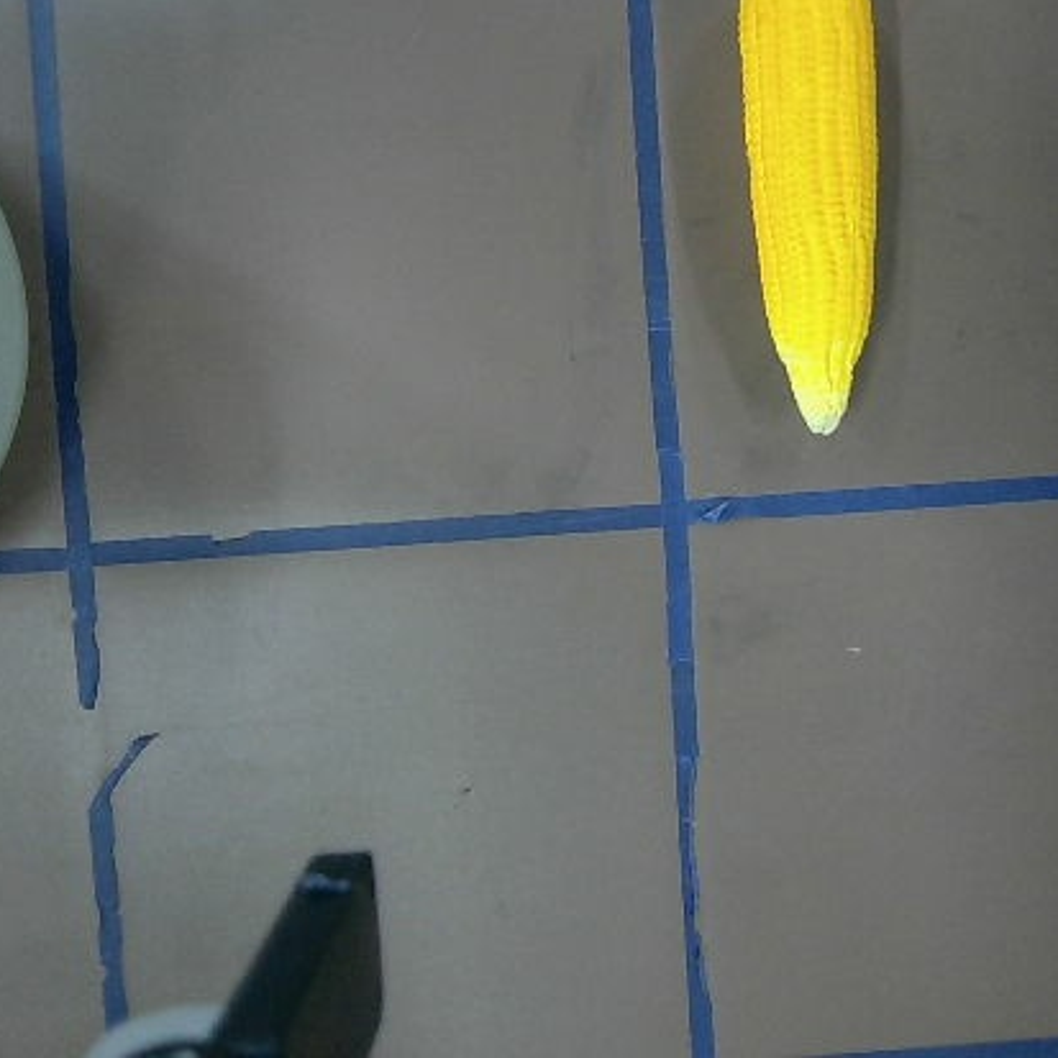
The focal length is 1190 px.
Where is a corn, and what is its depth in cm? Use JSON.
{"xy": [805, 6], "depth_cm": 44.1}
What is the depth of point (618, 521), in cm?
49.1
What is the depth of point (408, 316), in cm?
48.6
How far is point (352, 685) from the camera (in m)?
0.491
